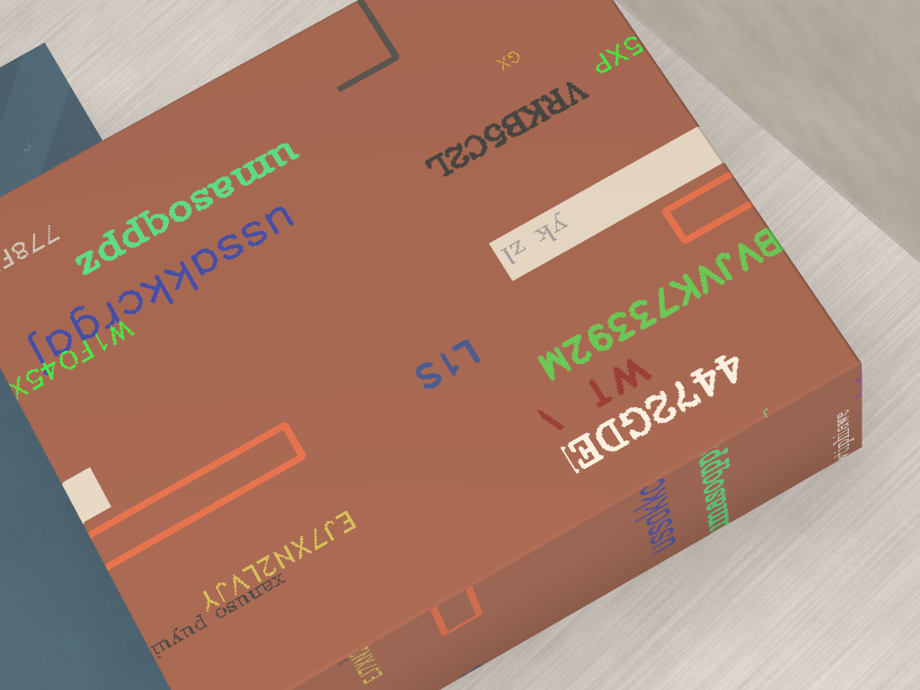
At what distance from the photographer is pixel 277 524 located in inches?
29.79

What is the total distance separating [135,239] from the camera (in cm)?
79.5

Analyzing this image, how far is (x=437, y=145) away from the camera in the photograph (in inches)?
31.28

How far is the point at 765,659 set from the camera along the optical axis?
0.791 metres

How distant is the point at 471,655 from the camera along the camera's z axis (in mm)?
788

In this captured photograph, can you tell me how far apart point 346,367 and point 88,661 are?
0.120 meters

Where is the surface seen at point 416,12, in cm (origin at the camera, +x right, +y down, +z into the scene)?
(-1.2, -9.4, 81.2)

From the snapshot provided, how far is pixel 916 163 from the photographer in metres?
1.132

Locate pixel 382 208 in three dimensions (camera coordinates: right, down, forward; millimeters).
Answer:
(-21, -37, 789)

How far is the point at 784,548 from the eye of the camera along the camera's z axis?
80.3cm

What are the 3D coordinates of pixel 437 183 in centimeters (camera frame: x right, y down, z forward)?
(-0.6, -4.4, 79.0)

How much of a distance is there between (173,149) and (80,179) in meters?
0.027

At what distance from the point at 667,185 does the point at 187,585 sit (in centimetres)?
16.8

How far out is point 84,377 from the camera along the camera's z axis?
781 mm

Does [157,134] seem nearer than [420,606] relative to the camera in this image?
No

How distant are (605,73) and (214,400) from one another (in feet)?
0.463

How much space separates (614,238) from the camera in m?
0.776

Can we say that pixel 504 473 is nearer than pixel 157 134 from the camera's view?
Yes

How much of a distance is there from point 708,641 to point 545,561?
0.213ft

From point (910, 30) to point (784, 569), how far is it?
308 millimetres
